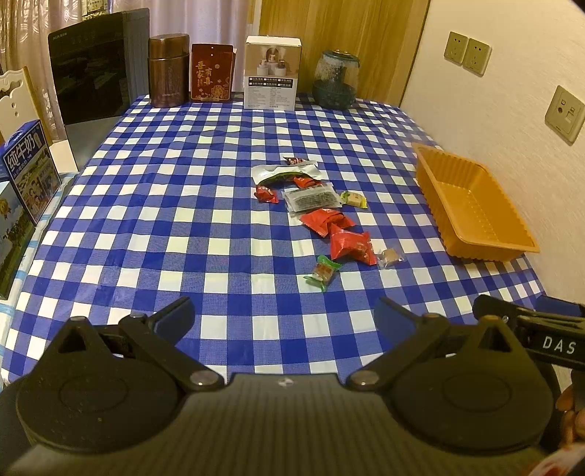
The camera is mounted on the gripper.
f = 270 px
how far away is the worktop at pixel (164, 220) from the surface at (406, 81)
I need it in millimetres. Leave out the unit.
872
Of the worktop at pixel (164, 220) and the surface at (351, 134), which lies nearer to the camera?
worktop at pixel (164, 220)
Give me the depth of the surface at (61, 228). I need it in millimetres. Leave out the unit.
310
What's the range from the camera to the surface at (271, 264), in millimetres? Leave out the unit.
339
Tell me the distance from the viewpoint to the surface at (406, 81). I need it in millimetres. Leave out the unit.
770
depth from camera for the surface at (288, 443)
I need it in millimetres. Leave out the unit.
41
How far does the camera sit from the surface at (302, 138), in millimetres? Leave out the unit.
568
